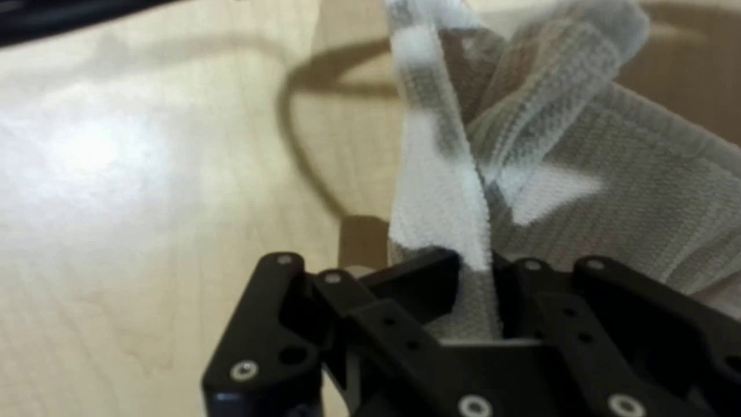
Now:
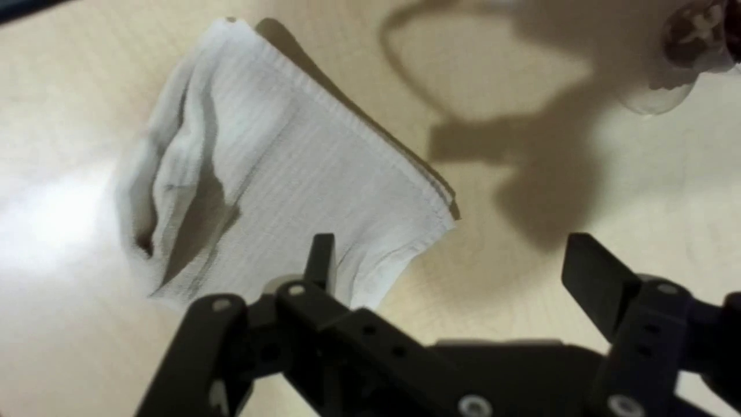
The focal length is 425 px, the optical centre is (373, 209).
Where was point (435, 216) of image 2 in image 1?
out of view
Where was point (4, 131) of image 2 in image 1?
[80, 134]
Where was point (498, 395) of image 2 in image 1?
on the gripper
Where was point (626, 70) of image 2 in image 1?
out of view
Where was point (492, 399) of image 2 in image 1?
on the gripper
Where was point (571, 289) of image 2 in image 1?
on the gripper
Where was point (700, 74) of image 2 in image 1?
out of view
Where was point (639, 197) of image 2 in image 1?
out of view
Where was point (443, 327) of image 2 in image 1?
out of view
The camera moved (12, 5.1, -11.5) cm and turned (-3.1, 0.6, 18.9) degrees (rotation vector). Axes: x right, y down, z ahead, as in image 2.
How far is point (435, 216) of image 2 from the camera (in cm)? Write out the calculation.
In image 1: out of view, so can't triangulate
Depth by eye ≈ 31.9 cm
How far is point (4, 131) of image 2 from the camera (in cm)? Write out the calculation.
In image 1: (80, 134)
Lens distortion: small
With the camera's turn undone = (80, 134) rotated by (3.1, -0.6, -18.9) degrees = (60, 211)
Parallax in y = 211 - 131 = 80 px
Pixels from centre = 211 - 209 = 2 px
Depth = (focal length * move down - pixels from centre * move ahead) / parallax = (425 * 5.1 - 2 * (-11.5)) / 80 = (2167.5 - (-23)) / 80 = 2190.5 / 80 = 27.4 cm
